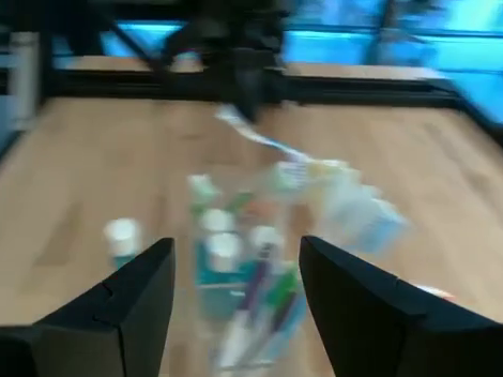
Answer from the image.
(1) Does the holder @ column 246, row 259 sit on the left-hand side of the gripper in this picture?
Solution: no
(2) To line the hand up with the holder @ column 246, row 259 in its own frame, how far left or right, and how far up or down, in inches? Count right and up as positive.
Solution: [0.6, -3.0]
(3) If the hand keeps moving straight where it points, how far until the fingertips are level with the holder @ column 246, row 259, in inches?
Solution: 4.6
